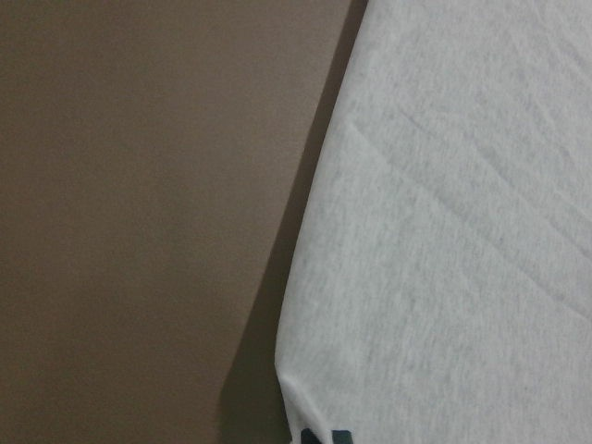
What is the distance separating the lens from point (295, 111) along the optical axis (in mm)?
178

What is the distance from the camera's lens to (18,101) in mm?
127

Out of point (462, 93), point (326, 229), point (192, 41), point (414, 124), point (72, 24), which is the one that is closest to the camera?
point (72, 24)

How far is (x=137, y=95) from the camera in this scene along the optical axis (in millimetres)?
145

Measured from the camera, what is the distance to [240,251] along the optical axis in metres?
0.159

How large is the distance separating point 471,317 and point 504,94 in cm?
13.5

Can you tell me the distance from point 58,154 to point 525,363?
0.825 feet

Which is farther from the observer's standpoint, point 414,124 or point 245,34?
point 414,124

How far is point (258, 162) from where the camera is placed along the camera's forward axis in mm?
166

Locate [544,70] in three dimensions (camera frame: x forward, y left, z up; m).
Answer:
(0.284, -0.164, 0.102)

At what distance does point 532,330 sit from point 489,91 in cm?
14.1

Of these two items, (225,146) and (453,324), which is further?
(453,324)

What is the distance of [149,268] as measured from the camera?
141 millimetres

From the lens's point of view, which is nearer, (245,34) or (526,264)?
(245,34)

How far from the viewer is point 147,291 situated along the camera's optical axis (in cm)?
14.0

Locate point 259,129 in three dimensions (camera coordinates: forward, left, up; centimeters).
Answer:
(16.8, 1.4, 3.7)

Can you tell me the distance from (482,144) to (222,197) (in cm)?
16.0

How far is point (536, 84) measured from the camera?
0.278 meters

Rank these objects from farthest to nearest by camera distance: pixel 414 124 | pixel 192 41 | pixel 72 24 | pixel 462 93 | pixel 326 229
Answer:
pixel 462 93 → pixel 414 124 → pixel 326 229 → pixel 192 41 → pixel 72 24

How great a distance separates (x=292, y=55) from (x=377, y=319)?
0.119 m

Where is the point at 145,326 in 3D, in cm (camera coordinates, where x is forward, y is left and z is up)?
(13.9, 4.9, -3.3)

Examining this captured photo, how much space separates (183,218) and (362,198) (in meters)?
0.081

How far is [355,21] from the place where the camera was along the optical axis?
0.201 m
